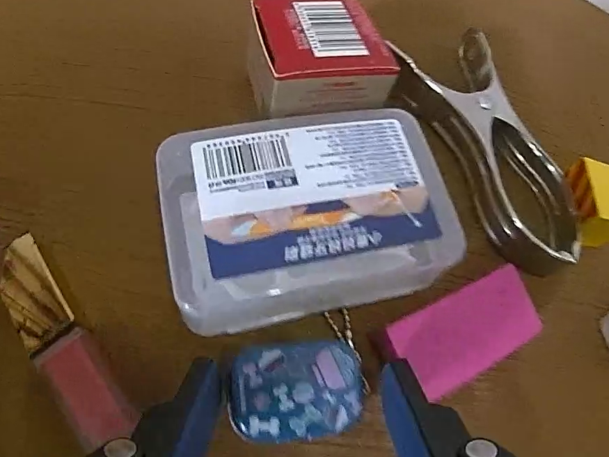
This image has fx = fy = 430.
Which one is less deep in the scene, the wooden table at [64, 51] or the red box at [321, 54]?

The red box.

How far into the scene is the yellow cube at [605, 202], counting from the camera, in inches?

6.0 inches.

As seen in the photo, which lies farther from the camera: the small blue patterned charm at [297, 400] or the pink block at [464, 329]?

The pink block.

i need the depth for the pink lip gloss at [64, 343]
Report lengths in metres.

0.114 metres.

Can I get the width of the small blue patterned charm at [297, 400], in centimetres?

3.8 centimetres.

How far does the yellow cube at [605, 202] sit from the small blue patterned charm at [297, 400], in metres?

0.152 metres.

